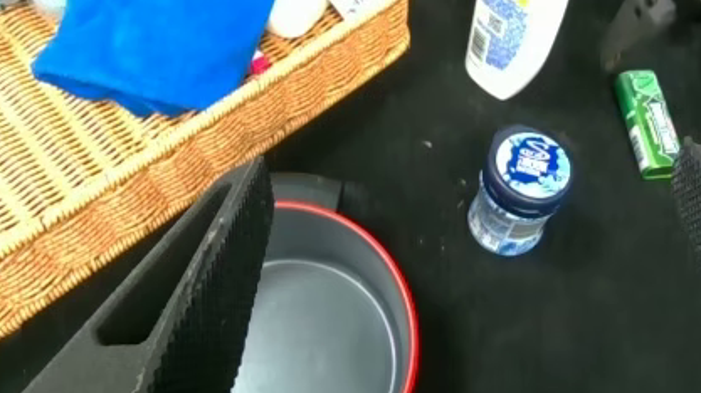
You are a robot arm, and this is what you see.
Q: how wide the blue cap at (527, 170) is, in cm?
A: ~4.3 centimetres
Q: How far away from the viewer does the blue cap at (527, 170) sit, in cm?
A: ~28.5 centimetres
